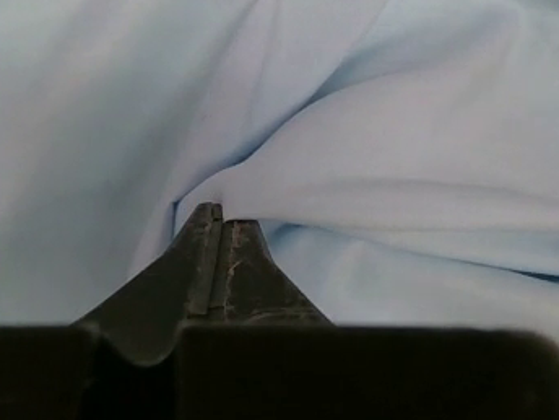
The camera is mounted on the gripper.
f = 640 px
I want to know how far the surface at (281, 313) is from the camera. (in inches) 3.4 inches
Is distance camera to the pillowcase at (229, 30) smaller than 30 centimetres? yes
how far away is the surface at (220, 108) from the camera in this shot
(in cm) 21.4 centimetres
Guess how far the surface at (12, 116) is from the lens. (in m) 0.212 metres
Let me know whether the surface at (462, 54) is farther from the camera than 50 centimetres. no
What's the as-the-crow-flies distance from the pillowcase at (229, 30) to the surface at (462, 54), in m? 0.080 metres
